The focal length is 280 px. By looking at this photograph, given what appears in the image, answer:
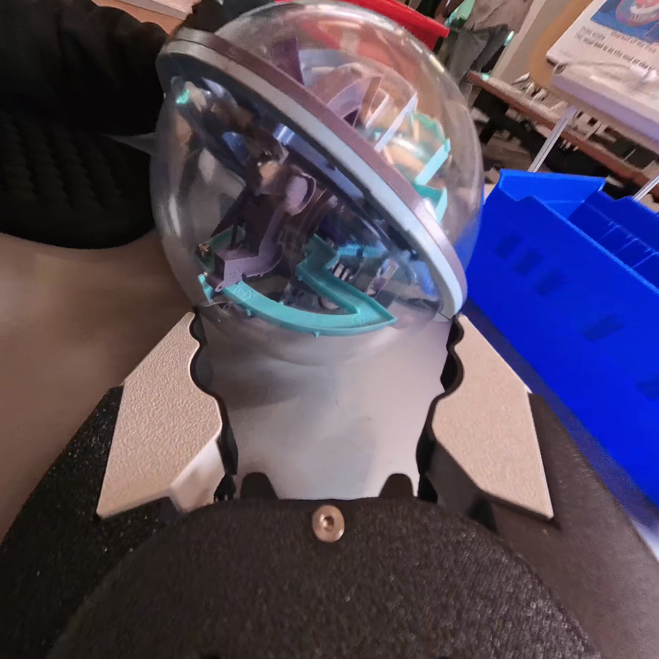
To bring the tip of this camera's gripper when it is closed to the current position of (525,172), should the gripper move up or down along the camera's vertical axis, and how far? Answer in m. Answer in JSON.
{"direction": "up", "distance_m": 0.127}

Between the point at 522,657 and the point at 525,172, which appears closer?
the point at 522,657

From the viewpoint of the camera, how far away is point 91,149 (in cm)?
22.9

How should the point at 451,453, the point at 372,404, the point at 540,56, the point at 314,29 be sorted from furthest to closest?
the point at 540,56
the point at 372,404
the point at 314,29
the point at 451,453

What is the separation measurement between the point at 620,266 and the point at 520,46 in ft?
18.397

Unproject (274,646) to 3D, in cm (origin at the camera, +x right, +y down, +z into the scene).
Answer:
(-0.7, 4.3, 3.7)

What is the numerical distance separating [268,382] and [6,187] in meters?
0.215

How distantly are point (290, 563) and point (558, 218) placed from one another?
26.1 centimetres

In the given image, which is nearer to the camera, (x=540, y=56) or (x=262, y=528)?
(x=262, y=528)

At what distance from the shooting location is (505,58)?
3810 millimetres

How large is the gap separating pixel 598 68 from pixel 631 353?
0.374 meters

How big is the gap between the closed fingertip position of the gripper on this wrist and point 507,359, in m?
0.191

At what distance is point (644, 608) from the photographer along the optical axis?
4.3 cm

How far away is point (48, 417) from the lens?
0.438ft

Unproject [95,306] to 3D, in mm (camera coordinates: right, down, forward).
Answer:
(-146, -14, 172)

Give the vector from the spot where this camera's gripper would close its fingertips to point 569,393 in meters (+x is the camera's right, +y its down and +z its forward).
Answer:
(0.199, 0.068, 0.077)

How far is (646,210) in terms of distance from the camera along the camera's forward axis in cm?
29.8

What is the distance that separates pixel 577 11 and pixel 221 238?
1.845 feet

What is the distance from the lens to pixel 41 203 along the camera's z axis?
0.182 metres

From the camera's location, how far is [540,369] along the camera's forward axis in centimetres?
24.5

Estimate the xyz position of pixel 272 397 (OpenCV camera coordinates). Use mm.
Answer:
(-35, 42, 170)

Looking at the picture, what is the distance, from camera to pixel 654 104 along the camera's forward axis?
0.298 meters

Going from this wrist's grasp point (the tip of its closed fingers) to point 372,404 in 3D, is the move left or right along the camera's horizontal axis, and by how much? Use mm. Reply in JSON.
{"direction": "right", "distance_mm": 29}

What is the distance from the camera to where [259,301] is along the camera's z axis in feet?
0.358

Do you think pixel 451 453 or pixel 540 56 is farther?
pixel 540 56

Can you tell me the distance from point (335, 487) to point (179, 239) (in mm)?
142

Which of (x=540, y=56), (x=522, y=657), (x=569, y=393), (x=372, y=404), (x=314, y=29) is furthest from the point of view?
(x=540, y=56)
